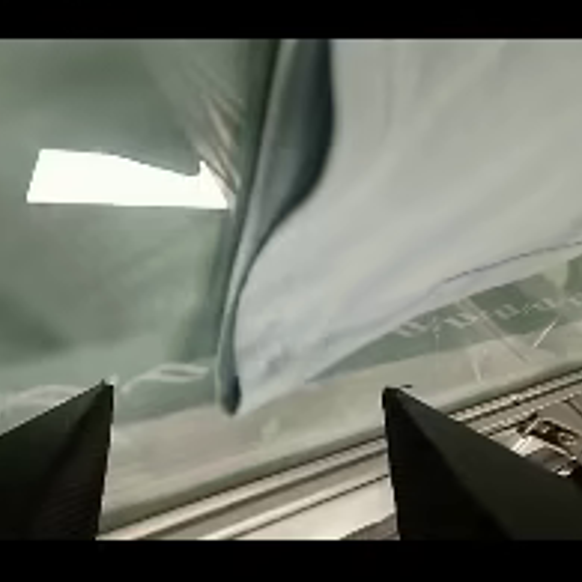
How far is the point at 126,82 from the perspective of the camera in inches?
6.04

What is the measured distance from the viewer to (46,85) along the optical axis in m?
0.14

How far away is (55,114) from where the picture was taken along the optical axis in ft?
0.49

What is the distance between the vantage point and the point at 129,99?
0.514 feet

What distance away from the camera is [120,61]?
150 mm
